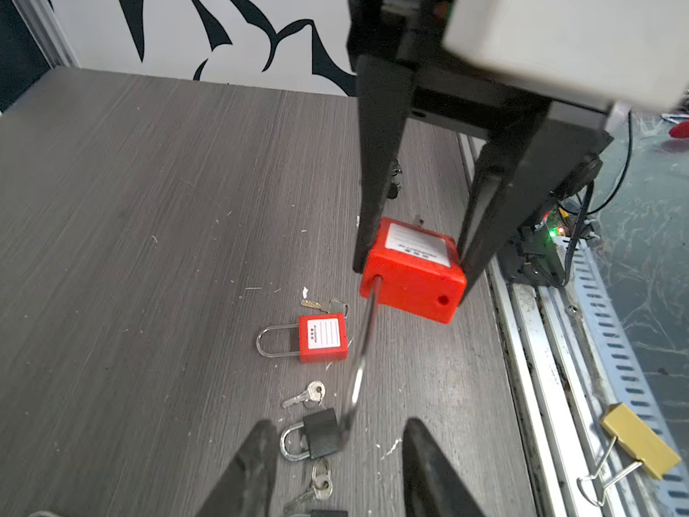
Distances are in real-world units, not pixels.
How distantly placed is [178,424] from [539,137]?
32.3cm

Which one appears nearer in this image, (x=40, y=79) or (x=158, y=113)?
(x=158, y=113)

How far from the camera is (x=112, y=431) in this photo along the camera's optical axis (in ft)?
0.927

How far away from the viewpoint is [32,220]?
15.53 inches

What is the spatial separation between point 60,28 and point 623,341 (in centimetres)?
96.9

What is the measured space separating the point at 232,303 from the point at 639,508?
0.395 m

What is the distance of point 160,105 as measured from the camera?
53.8 centimetres

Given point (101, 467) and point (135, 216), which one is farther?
point (135, 216)

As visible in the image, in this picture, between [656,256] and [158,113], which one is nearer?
[656,256]

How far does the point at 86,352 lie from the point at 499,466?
1.275 ft

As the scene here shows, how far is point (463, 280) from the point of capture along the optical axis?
0.422 ft

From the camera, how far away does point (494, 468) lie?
0.295 m

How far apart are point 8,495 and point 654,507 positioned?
1.675ft

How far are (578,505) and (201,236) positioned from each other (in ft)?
1.441

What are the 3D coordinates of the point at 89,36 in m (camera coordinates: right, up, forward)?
(-0.474, 0.384, 0.596)

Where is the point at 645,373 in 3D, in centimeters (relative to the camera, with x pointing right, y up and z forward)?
(30.3, -10.8, 34.8)

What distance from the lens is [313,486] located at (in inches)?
10.74

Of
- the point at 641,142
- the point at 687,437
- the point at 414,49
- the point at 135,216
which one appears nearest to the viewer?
the point at 414,49

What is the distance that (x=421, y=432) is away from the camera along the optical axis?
0.085 meters

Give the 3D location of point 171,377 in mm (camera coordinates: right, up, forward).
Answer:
(-161, -103, 310)

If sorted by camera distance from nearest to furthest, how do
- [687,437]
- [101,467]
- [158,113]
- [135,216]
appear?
[101,467] < [687,437] < [135,216] < [158,113]

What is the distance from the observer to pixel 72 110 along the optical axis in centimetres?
51.5

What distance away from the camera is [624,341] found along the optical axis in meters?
0.366
